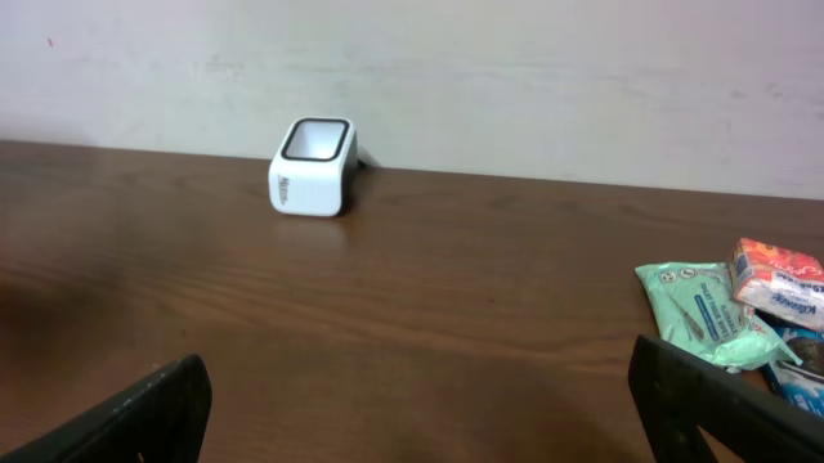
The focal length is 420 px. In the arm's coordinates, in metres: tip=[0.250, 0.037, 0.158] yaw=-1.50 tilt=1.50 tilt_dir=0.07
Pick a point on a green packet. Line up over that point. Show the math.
Green packet: at (698, 313)
Where the gripper would land: below the picture
Offset right in the picture ≈ 0.226 m
Offset up in the picture ≈ 0.186 m
Picture right, in the arm's axes = (cos(yaw), sin(yaw)) = (cos(-1.50), sin(-1.50)) = (0.071, -0.997)
Picture up, in the arm's axes = (-sin(yaw), cos(yaw)) = (0.997, 0.071)
Move = offset right · picture right + offset up · picture up = 0.226 · (0.071, -0.997) + 0.186 · (0.997, 0.071) = (0.201, -0.212) m
Goal = tip + move = (0.250, 0.037) + (0.201, -0.212) = (0.451, -0.175) m
Length of the move = √(0.201² + (-0.212)²) = 0.292 m
Lined up before moving (within 0.02 m)? 0.292 ≥ 0.02, so no
